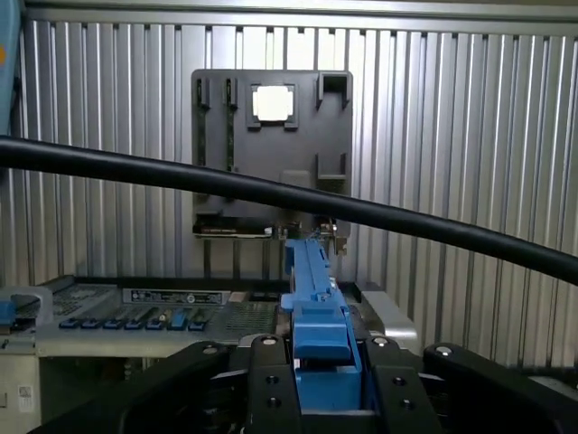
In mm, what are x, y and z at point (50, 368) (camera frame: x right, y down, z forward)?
(-226, 140, 333)

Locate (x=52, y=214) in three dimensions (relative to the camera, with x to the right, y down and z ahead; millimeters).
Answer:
(-316, -8, 471)

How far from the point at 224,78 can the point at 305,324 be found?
0.403 metres

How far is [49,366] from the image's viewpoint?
333 mm

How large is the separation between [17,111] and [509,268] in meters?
0.691

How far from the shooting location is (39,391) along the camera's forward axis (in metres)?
0.321

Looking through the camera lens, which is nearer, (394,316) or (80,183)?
(394,316)

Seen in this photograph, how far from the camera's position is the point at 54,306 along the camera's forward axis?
0.384 metres

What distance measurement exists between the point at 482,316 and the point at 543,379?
123mm

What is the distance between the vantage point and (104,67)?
45.5 centimetres

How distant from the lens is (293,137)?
45.6 cm

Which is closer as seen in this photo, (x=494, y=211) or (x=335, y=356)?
(x=335, y=356)

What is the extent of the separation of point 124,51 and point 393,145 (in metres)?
0.370

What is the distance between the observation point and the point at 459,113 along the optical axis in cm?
46.6

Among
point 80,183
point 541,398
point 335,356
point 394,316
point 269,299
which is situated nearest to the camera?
point 541,398

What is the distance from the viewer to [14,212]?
47.1cm

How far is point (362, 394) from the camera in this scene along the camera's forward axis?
0.351 ft

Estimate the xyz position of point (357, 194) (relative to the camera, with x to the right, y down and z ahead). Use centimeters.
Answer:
(9.1, -3.5, 47.2)

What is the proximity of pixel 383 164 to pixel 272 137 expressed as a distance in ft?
0.492

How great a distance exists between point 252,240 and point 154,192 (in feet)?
0.474

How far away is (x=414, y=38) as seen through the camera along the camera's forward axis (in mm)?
458

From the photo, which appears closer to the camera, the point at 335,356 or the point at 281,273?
the point at 335,356

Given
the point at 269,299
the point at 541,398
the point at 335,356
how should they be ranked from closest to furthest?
the point at 541,398 → the point at 335,356 → the point at 269,299
